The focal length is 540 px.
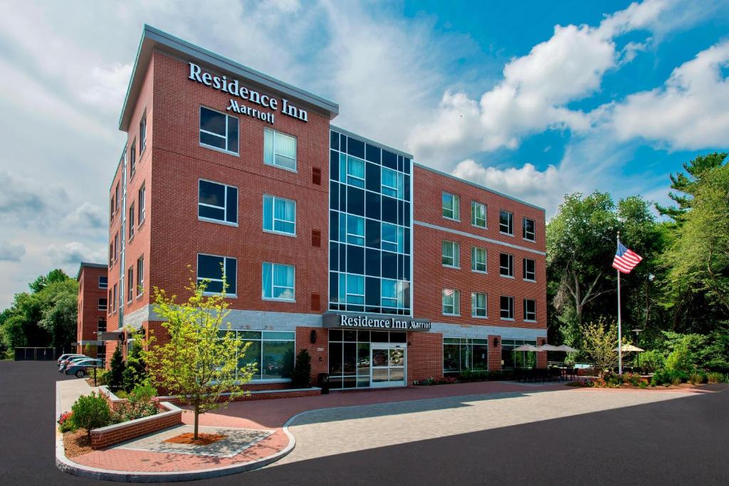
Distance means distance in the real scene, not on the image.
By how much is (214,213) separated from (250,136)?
422 cm

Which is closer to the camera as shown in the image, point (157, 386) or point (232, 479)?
point (232, 479)

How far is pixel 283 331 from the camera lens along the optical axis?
83.8 feet

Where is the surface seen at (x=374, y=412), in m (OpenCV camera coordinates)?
(0.34, 5.99, 19.23)

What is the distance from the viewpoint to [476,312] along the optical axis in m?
36.6

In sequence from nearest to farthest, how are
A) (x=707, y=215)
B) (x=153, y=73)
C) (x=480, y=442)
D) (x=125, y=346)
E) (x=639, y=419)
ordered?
1. (x=480, y=442)
2. (x=639, y=419)
3. (x=153, y=73)
4. (x=125, y=346)
5. (x=707, y=215)

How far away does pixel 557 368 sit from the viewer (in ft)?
118

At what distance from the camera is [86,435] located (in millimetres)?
13258

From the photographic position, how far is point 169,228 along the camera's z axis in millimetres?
22531

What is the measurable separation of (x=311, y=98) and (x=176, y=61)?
274 inches

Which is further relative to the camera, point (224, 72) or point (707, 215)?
point (707, 215)

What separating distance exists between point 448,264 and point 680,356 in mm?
18907

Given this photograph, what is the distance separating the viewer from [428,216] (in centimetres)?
3406

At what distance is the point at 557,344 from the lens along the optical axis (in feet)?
198

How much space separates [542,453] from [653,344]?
4413 cm

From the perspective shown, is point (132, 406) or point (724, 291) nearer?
point (132, 406)

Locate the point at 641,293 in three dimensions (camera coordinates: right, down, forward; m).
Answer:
(27.39, 4.99, 53.72)

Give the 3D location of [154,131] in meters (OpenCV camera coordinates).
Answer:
(-8.74, -4.61, 22.59)

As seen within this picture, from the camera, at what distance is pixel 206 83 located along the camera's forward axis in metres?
24.2

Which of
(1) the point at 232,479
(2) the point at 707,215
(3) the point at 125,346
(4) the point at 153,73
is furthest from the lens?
(2) the point at 707,215

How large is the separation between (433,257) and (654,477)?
2380 centimetres

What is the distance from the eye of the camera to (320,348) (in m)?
26.8

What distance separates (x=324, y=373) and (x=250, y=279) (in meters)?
5.99
